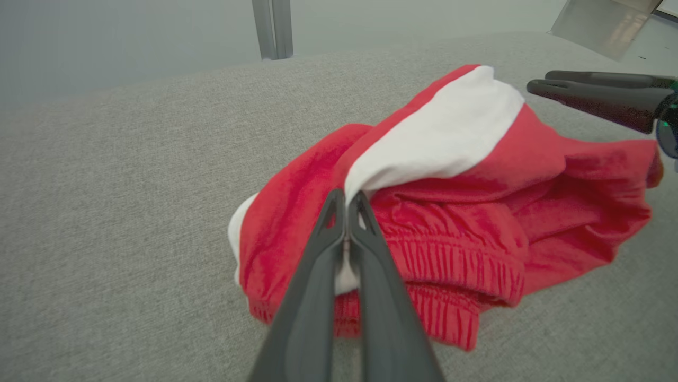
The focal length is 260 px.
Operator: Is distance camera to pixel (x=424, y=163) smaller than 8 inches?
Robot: yes
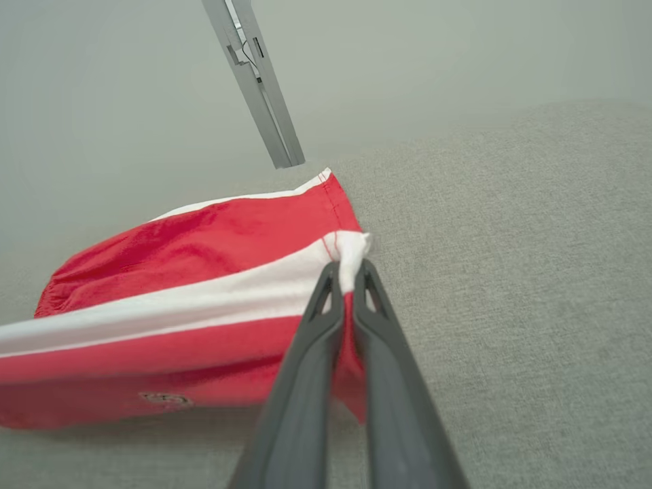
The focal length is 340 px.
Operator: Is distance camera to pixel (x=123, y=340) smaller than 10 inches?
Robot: yes
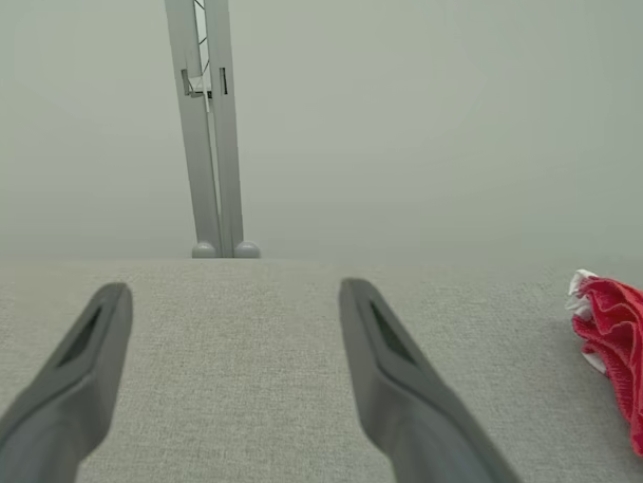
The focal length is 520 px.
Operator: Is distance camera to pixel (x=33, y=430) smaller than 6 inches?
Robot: yes
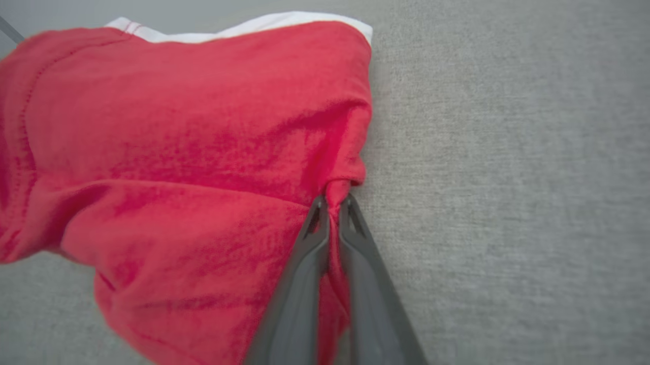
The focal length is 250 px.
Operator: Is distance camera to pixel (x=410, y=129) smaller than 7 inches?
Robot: yes
